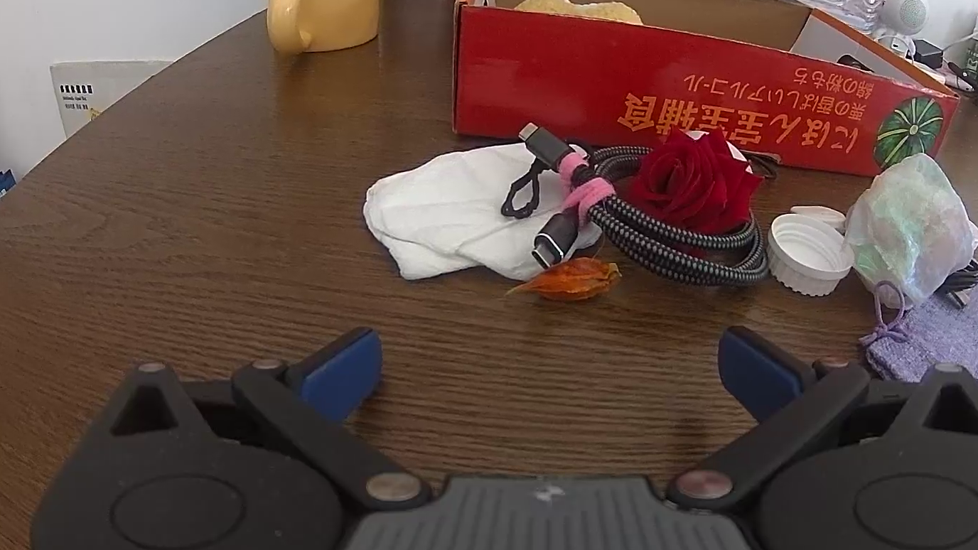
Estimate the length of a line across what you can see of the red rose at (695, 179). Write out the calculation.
Actual size: about 4.9 cm
Edges: (649, 152), (750, 212)
Apparent size = sqrt((750 - 649)^2 + (212 - 152)^2) = 117 px
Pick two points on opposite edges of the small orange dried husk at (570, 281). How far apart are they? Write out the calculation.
Actual size: about 3.8 cm
Edges: (516, 294), (618, 270)
Apparent size = sqrt((618 - 516)^2 + (294 - 270)^2) = 105 px
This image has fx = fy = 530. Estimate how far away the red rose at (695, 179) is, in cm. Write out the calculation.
Depth = focal length * actual size / apparent size = 530 * 4.9 / 117 = 22.2 cm
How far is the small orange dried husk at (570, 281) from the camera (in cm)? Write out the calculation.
Depth = focal length * actual size / apparent size = 530 * 3.8 / 105 = 19.2 cm
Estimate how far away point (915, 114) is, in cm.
28.1
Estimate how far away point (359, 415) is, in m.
0.140
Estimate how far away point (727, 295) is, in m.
0.202
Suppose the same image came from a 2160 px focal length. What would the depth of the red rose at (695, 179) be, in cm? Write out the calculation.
Depth = focal length * actual size / apparent size = 2160 * 4.9 / 117 = 90.5 cm
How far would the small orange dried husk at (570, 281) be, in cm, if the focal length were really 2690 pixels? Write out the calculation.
Depth = focal length * actual size / apparent size = 2690 * 3.8 / 105 = 97.4 cm
